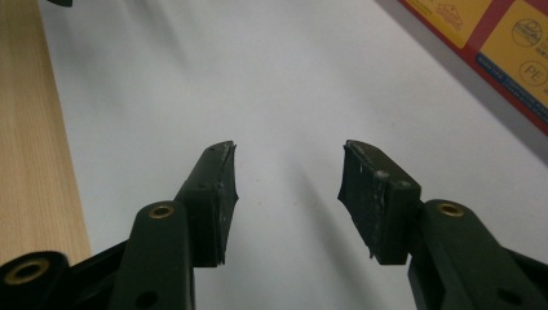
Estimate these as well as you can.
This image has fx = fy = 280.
What distance separates the spot at pixel (x=186, y=229) from the camera in cm? No need to be exact. Use a full sentence.
Answer: Relative to the camera, the spot at pixel (x=186, y=229) sits at a depth of 6 centimeters.
Would you say the spot at pixel (x=491, y=35) lies more than 20 centimeters from where the camera is? (yes/no)
Answer: no
Is the separation between the spot at pixel (x=314, y=140) and the camera under 7 centimeters? (yes/no)
Answer: no
